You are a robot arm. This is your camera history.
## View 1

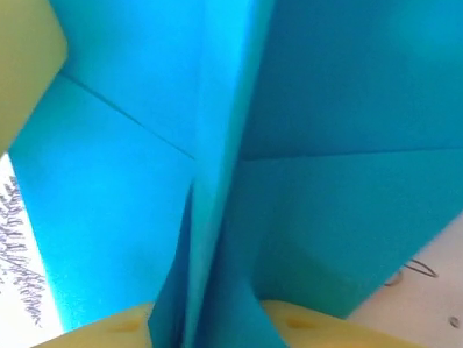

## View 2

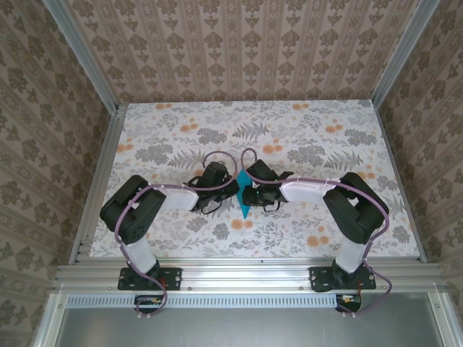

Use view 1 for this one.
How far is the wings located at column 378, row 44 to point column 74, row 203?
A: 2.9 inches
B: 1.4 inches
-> A
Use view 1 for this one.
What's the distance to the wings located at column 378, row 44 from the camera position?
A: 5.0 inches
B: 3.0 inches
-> B
